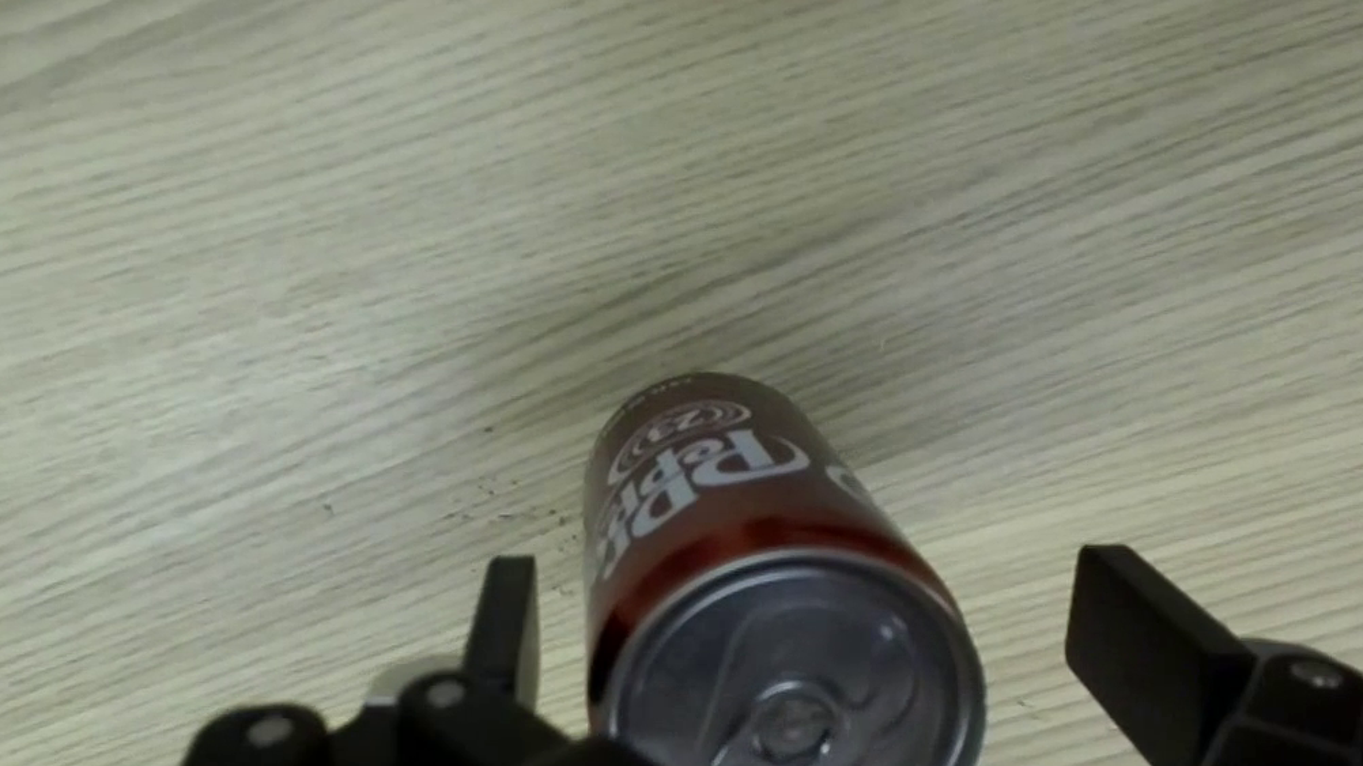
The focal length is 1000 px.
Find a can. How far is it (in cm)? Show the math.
Pixel: (788, 678)
Edge pixels: (588, 599), (947, 590)
Size in pixels = √((947 - 588)² + (599 - 590)²) = 359 px
Physical size ≈ 5.1 cm
Depth = focal length × physical size / size in pixels = 1000 × 5.1 / 359 = 14.2 cm
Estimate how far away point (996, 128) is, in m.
0.22
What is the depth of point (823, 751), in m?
0.14
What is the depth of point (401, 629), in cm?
25.1
